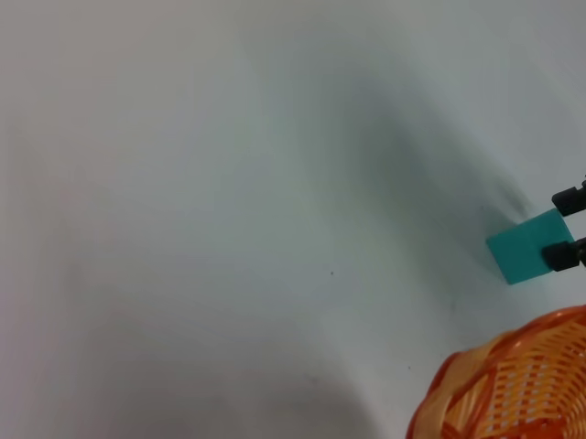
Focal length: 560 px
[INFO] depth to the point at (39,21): 331 millimetres
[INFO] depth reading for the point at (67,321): 303 millimetres
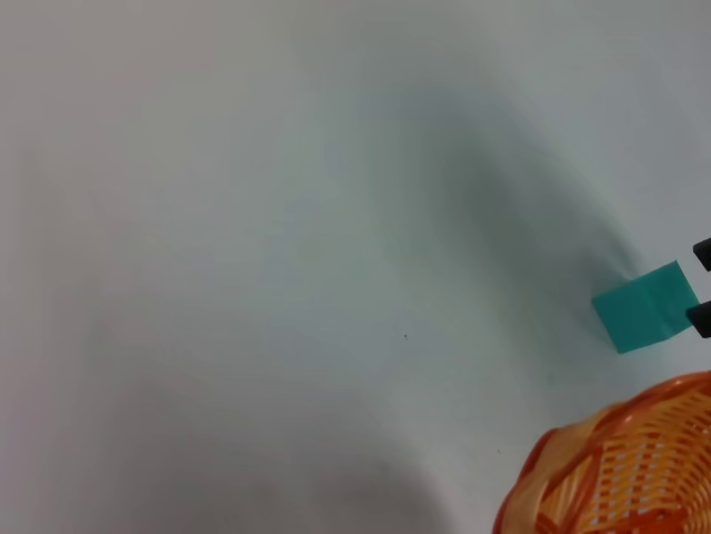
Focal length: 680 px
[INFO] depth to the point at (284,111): 367 millimetres
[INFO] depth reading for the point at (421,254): 375 millimetres
